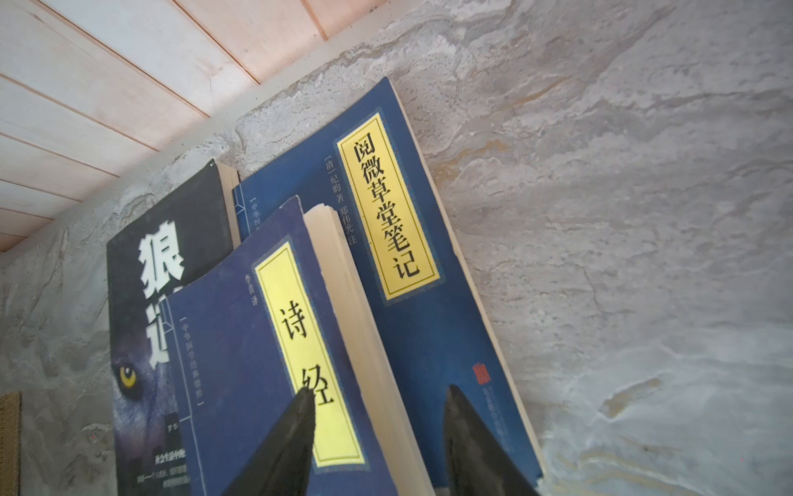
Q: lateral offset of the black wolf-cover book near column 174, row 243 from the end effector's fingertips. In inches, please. My estimate is 6.2 inches to the left.
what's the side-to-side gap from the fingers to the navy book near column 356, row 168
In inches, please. Around 0.6 inches to the left.
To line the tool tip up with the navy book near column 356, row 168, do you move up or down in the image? Up, toward the navy book near column 356, row 168.
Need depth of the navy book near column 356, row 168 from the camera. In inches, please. It's 6.3 inches away.
